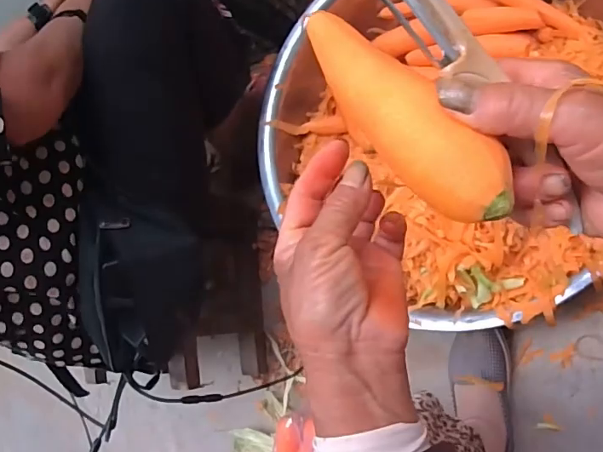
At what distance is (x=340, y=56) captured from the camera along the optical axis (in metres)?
0.252

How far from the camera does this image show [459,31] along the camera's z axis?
0.208m

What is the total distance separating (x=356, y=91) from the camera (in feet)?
0.772

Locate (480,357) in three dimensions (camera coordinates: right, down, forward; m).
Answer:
(0.236, 0.175, 0.651)

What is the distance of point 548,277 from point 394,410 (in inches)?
13.80

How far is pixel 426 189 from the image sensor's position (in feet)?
0.688

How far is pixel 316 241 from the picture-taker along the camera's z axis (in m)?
0.269

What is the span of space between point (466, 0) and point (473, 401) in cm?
58.1

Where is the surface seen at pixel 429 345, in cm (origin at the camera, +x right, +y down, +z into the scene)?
(18.9, 17.9, 75.2)

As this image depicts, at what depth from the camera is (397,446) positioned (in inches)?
10.12

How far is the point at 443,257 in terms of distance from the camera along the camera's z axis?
57.7 cm

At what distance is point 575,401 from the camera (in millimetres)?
620

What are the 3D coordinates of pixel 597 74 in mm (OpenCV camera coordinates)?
(346, -198, 547)

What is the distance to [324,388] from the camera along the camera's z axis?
0.260 metres
